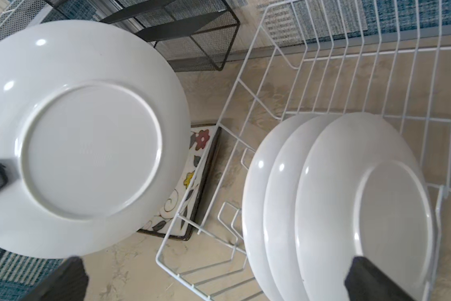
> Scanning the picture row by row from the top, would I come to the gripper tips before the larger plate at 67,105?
No.
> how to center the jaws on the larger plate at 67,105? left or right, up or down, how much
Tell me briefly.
Approximately 112 millimeters left and 4 millimeters up.
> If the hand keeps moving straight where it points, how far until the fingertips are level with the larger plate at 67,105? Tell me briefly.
130 millimeters forward.
